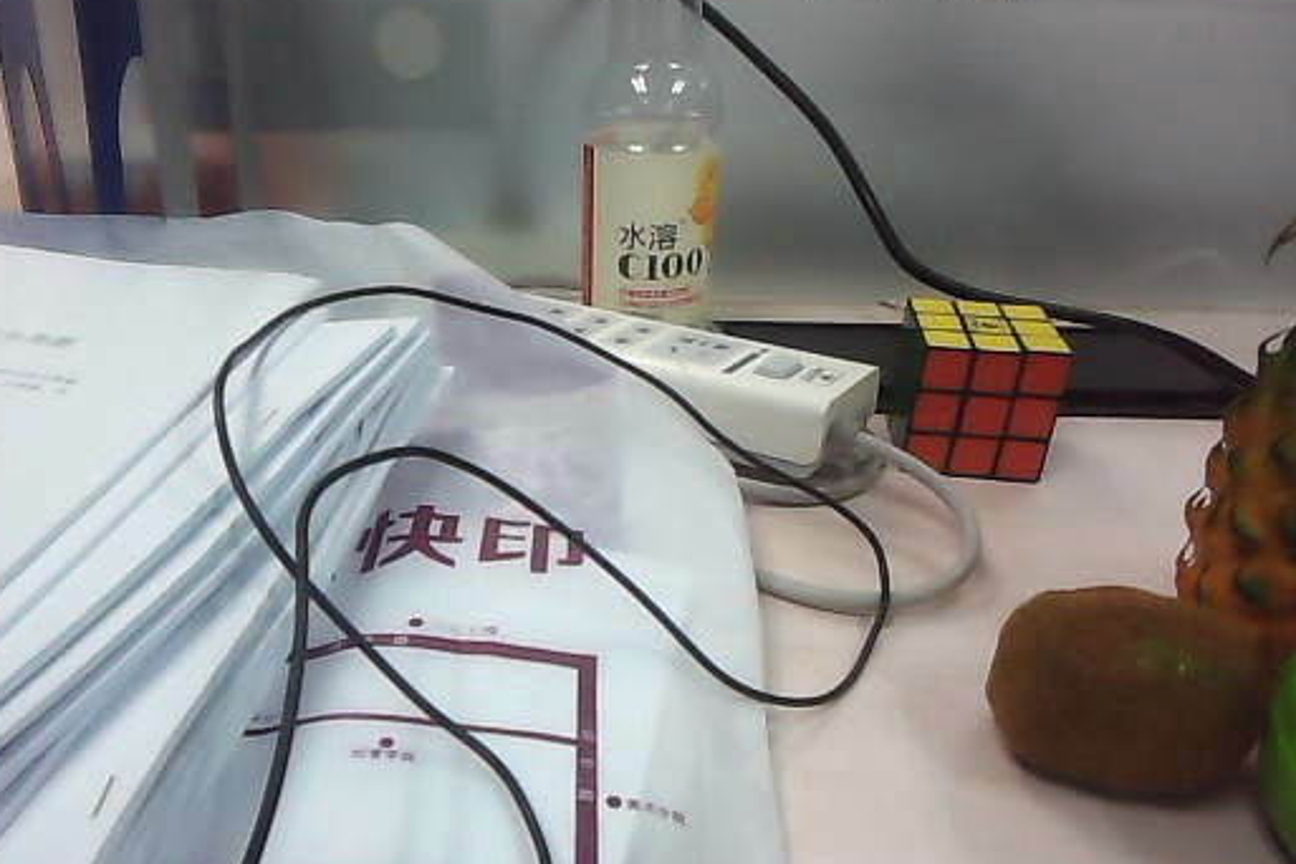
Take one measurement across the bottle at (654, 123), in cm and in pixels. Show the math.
Physical size ≈ 5.7 cm
Endpoints: (592, 123), (716, 123)
Size in the image = 716 − 592 = 124 px
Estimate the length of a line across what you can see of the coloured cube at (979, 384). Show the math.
Physical size ≈ 7.6 cm
Endpoints: (972, 476), (987, 303)
Size in the image = √((987 − 972)² + (476 − 303)²) = 174 px
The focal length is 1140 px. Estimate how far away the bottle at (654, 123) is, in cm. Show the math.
Distance = focal length × physical size ÷ size in the image = 1140 × 5.7 ÷ 124 = 52.4 cm
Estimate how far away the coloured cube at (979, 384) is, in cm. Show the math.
Distance = focal length × physical size ÷ size in the image = 1140 × 7.6 ÷ 174 = 49.8 cm
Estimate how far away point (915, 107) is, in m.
0.62
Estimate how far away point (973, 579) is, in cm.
42.3
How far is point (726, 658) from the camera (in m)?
0.35
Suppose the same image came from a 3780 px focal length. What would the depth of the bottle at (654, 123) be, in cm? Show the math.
Distance = focal length × physical size ÷ size in the image = 3780 × 5.7 ÷ 124 = 173.8 cm
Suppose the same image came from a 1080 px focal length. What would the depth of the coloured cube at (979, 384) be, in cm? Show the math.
Distance = focal length × physical size ÷ size in the image = 1080 × 7.6 ÷ 174 = 47.2 cm
